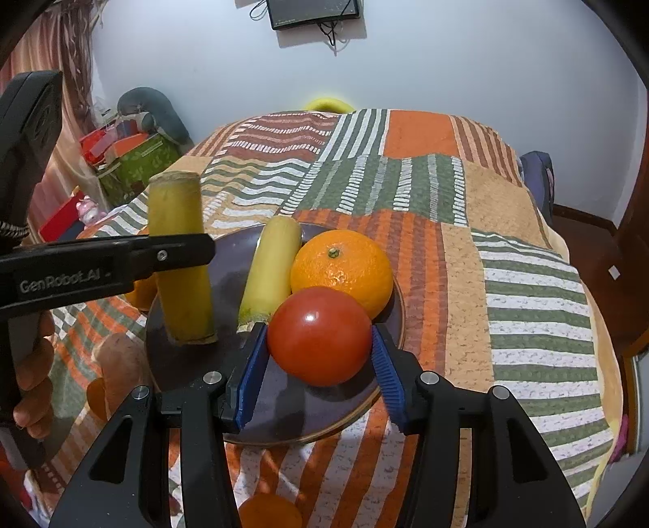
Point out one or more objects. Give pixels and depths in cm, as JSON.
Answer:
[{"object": "dark round plate", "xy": [280, 410], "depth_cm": 12.7}, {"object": "red tomato", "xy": [320, 334], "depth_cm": 9.8}]

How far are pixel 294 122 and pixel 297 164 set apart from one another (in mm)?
167

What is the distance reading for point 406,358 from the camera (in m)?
0.088

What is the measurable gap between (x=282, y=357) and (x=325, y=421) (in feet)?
0.157

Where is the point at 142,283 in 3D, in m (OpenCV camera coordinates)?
(-0.150, 0.012, 0.177)

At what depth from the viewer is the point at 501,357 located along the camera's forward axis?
0.412 ft

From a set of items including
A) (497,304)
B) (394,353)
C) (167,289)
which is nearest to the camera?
(394,353)

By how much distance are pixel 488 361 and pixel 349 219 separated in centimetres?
18.9

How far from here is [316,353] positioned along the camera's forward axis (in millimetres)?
98

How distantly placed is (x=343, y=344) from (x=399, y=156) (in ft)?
0.981

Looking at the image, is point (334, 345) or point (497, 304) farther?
point (497, 304)

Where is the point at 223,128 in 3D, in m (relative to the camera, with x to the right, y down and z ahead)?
(-0.203, -0.303, 0.454)

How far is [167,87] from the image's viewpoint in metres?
1.012

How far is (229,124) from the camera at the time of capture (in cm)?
48.2

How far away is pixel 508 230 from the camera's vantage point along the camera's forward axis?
217 millimetres

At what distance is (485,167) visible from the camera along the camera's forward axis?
10.61 inches

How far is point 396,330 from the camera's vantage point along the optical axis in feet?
0.497

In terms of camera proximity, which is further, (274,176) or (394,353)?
(274,176)
